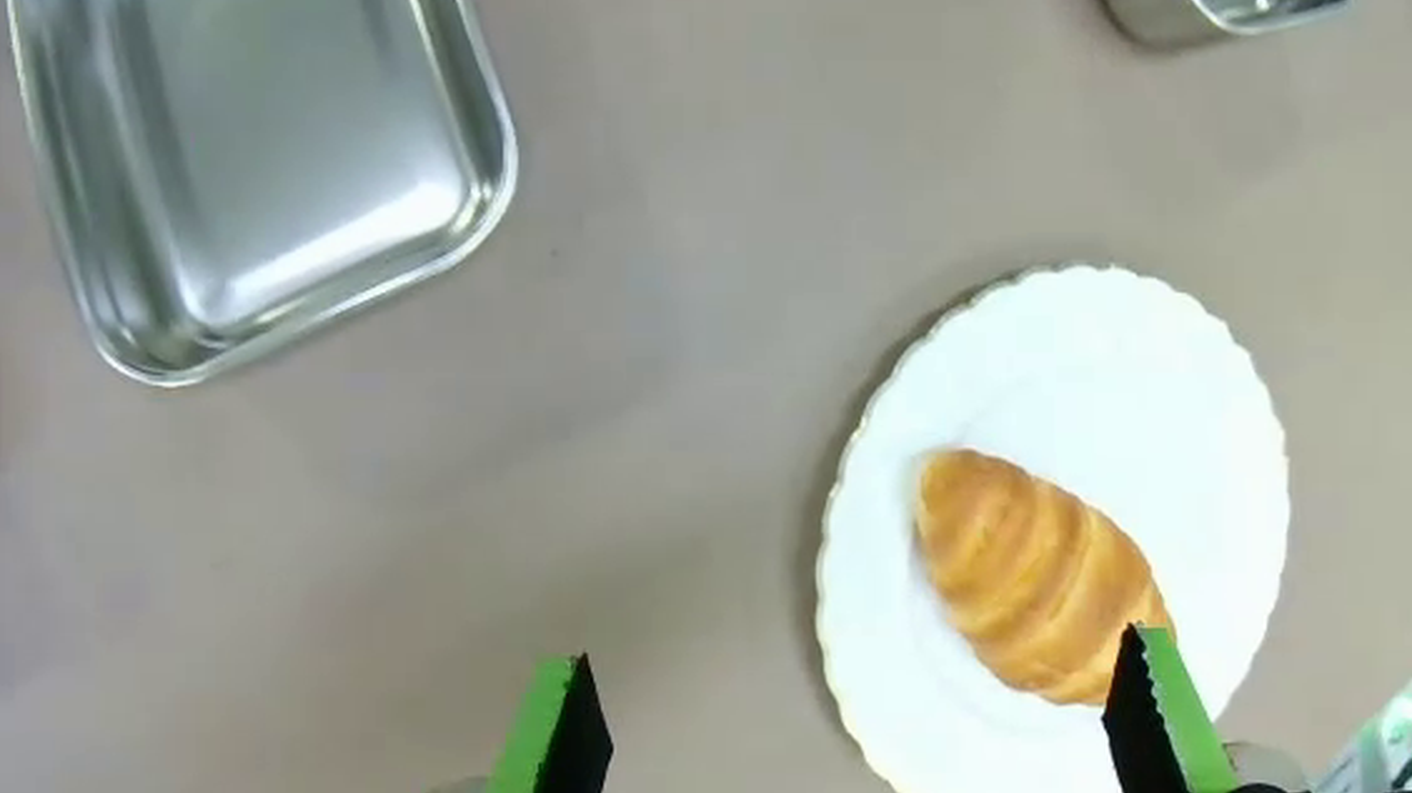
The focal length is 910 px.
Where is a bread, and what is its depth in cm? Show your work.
Position in the image: (1037, 569)
Edge pixels: (962, 637), (1084, 501)
Apparent span = √((1084 − 962)² + (637 − 501)²) = 183 px
Actual span ≈ 6.4 cm
Depth = focal length × actual span ÷ apparent span = 910 × 6.4 ÷ 183 = 31.8 cm
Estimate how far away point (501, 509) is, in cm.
27.5
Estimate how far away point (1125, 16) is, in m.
0.315
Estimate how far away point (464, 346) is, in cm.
26.8
